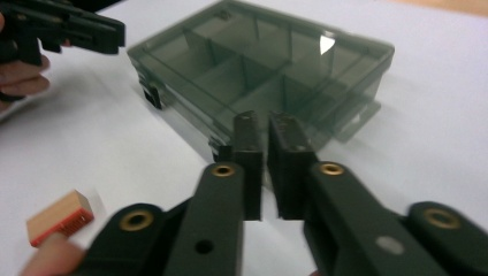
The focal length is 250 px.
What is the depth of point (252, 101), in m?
0.176
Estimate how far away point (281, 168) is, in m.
0.079
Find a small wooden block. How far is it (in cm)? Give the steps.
Position in the image: (67, 215)
Edge pixels: (49, 207), (68, 236)
Size in the image = √((68 - 49)² + (236 - 207)²) = 35 px
Actual size ≈ 2.5 cm
Depth = focal length × actual size / size in the image = 250 × 2.5 / 35 = 17.9 cm
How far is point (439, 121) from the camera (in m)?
0.188
